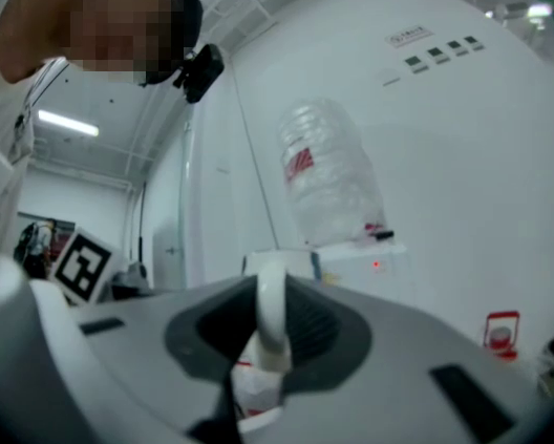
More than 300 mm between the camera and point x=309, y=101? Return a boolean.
true

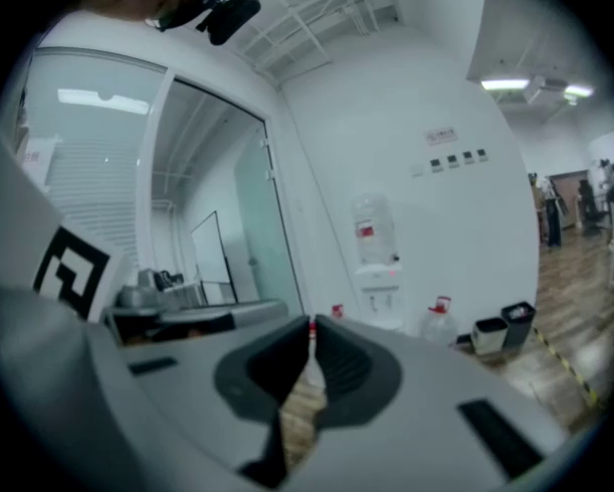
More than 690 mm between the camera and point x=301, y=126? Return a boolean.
true

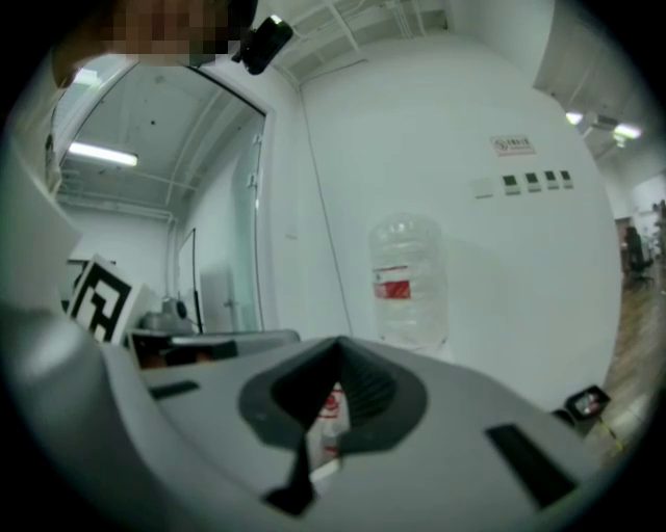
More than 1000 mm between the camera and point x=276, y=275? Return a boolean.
false

